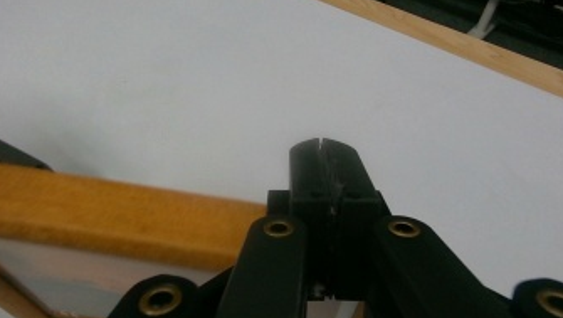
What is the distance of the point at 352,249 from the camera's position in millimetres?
78

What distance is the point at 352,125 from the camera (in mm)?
309

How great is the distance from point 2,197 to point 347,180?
9.0 centimetres

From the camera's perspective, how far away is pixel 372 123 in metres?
0.310

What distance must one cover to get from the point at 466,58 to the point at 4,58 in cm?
48.4

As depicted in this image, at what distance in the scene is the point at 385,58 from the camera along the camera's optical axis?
14.77 inches

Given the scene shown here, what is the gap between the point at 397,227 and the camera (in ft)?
0.233

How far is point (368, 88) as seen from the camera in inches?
13.44

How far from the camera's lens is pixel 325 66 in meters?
0.361

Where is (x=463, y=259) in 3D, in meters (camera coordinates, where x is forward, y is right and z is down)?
(0.233, 0.116, 0.065)

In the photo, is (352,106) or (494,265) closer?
(494,265)

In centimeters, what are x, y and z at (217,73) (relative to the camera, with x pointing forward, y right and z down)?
(34.9, -6.1, -8.2)

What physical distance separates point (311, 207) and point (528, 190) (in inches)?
10.33

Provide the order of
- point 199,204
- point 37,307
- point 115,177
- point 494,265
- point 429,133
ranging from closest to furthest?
1. point 199,204
2. point 37,307
3. point 494,265
4. point 115,177
5. point 429,133

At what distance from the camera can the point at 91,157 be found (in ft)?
0.911

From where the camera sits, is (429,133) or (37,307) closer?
(37,307)

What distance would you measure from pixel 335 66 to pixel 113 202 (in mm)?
301

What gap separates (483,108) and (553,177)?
83mm

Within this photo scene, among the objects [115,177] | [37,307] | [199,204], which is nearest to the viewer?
[199,204]

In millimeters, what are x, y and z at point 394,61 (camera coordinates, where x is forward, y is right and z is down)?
(371, 115, -100)

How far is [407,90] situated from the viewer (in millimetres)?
342

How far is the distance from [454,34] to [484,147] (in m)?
0.209
